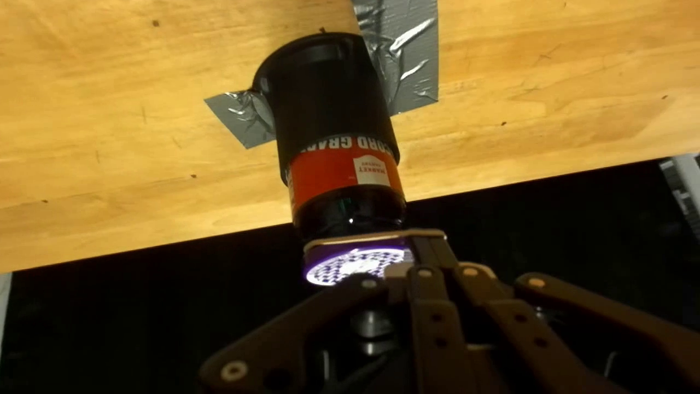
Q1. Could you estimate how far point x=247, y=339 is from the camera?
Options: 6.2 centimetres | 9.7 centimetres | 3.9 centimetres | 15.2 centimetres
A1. 9.7 centimetres

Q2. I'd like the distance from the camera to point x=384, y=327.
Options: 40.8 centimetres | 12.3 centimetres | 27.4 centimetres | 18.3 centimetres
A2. 12.3 centimetres

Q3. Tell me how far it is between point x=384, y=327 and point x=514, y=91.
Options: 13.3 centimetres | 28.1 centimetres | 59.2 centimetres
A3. 28.1 centimetres

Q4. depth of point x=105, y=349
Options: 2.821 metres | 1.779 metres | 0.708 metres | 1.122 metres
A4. 0.708 metres

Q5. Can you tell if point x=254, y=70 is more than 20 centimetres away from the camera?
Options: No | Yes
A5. Yes

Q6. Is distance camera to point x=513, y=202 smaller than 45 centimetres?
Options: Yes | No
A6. No

